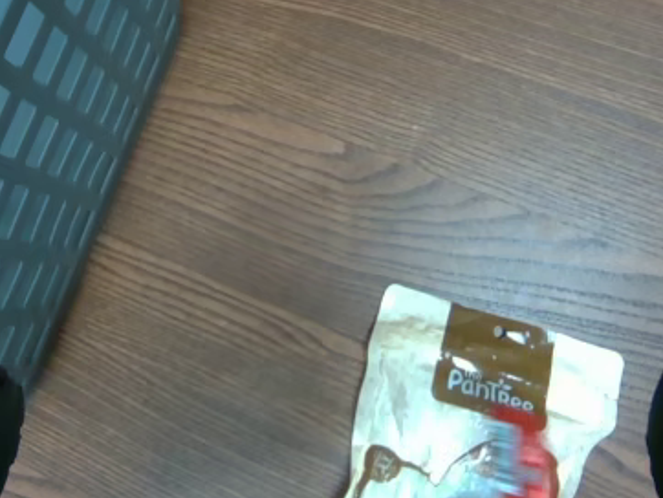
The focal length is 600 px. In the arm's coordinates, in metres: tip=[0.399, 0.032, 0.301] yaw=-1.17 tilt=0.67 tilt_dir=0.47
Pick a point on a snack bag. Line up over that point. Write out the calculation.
Snack bag: pixel (491, 392)
Where the gripper would land: (347, 336)
Offset right in the picture ≈ 0.089 m
Offset up in the picture ≈ -0.032 m
Picture right, in the arm's axes = (cos(yaw), sin(yaw)) = (cos(-1.17), sin(-1.17)) = (0.390, -0.921)
Picture up, in the arm's axes = (-sin(yaw), cos(yaw)) = (0.921, 0.390)
Move = offset right * picture right + offset up * picture up = 0.089 * (0.390, -0.921) + (-0.032) * (0.921, 0.390) = (0.005, -0.094) m
Target = tip + move = (0.399, 0.032) + (0.005, -0.094) = (0.404, -0.062) m
Distance to move = sqrt(0.005^2 + (-0.094)^2) = 0.094 m
Lined up before the move (within 0.02 m)? 0.094 >= 0.02, so no
